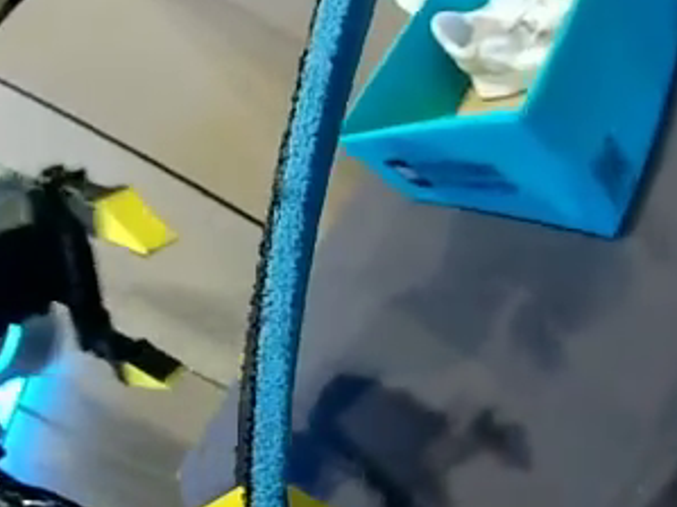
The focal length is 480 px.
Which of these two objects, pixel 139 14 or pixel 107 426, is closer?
pixel 139 14

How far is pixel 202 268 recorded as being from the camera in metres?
1.65

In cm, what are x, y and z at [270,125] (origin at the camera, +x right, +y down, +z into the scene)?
(-23.4, -46.6, 167.1)

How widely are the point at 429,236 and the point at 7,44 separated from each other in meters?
1.54

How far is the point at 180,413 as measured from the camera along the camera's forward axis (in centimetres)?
196.2

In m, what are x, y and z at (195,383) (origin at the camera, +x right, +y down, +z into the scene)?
(-0.606, 0.554, 1.918)

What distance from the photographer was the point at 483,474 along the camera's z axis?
0.33 metres

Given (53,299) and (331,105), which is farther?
(53,299)

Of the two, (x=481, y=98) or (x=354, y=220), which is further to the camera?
(x=354, y=220)

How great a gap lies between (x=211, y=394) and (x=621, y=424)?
191.6 cm

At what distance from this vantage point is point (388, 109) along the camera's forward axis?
64.3cm

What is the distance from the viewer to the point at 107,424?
179.8 cm

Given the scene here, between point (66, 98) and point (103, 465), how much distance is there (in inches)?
60.58

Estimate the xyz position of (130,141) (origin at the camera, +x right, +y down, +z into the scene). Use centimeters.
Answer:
(-66.0, -38.1, 141.5)

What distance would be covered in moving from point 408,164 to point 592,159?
235 millimetres

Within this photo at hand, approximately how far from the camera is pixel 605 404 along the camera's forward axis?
0.909 feet

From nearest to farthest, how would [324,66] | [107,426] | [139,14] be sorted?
[324,66], [139,14], [107,426]

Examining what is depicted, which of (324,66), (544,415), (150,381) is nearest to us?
(324,66)

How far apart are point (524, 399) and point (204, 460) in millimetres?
649

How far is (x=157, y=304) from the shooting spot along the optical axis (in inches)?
67.67

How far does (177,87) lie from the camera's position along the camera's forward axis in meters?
1.52

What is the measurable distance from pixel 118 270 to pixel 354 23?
1761 millimetres

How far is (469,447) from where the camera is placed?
13.91 inches
